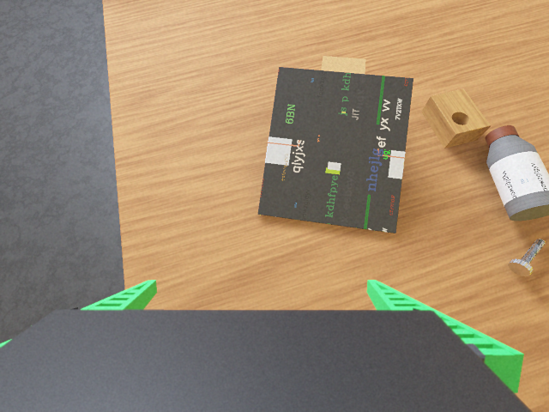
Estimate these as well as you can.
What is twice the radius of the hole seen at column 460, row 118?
21 millimeters
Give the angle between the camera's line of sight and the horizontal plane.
65°
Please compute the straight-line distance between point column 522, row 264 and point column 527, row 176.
92 millimeters
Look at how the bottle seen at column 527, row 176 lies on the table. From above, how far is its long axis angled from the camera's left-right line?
88°
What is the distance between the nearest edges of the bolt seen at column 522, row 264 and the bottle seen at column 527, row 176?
25 millimeters
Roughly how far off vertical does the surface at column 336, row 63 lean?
90°
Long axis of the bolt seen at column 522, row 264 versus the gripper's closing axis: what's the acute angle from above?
42°
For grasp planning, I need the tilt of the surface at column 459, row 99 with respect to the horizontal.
0°
